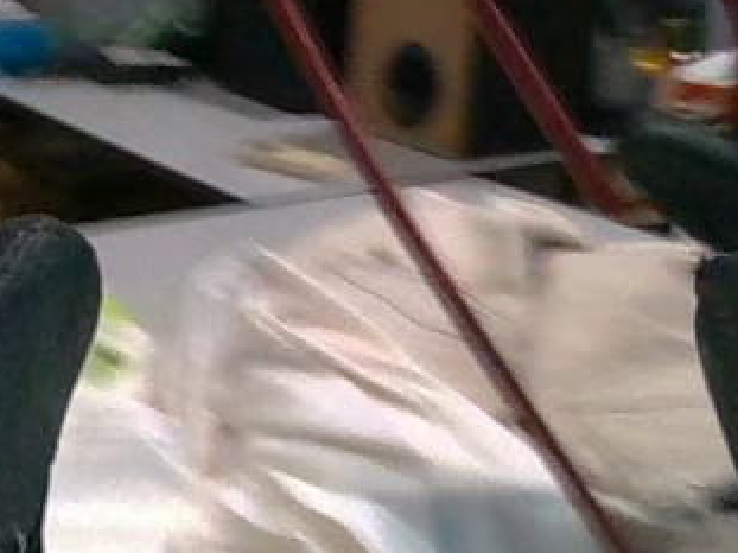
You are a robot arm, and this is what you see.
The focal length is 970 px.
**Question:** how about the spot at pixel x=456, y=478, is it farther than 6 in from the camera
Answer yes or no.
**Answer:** yes

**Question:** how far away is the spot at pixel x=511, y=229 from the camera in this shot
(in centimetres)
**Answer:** Its depth is about 55.5 cm.

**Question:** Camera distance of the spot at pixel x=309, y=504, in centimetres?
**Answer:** Its depth is about 30.6 cm.

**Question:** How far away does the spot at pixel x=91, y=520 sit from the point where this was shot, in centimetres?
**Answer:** Around 32.0 cm.

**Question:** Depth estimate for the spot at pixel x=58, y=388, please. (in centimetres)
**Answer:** 9.2 cm from the camera.

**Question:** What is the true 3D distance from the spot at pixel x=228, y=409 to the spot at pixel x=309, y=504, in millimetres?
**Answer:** It's about 109 mm.

